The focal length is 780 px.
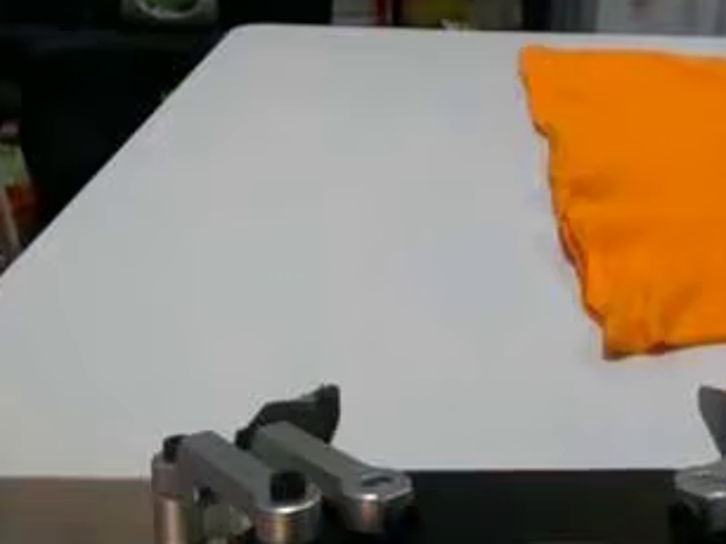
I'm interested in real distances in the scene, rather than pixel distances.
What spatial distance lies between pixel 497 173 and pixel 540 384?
202 millimetres

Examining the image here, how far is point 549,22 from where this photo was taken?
1.908 metres

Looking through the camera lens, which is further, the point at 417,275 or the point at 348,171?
the point at 348,171

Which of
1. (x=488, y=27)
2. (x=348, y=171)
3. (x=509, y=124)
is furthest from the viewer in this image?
(x=488, y=27)

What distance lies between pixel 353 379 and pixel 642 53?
48.4cm

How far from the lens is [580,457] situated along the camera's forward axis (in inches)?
11.26

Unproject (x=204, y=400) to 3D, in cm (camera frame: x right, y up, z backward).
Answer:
(-6.2, -5.1, -32.9)

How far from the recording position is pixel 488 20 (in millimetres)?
1968

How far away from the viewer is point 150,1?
1895mm

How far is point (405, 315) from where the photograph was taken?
36.9cm

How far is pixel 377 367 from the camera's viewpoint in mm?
339

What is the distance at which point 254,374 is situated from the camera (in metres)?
0.340

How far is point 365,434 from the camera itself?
0.307 m

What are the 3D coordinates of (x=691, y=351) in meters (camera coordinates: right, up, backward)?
(0.147, -0.036, -0.332)

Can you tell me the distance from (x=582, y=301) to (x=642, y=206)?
10.4cm

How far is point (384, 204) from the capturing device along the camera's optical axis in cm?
46.3

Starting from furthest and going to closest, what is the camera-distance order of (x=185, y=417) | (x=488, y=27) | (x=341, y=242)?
(x=488, y=27), (x=341, y=242), (x=185, y=417)

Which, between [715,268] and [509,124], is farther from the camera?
[509,124]

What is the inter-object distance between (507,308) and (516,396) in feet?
0.204

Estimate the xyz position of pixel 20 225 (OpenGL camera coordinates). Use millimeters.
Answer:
(-705, 101, -1740)

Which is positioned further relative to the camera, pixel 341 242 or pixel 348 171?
pixel 348 171

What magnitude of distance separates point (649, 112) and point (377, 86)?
0.725ft

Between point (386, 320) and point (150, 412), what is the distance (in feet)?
0.353
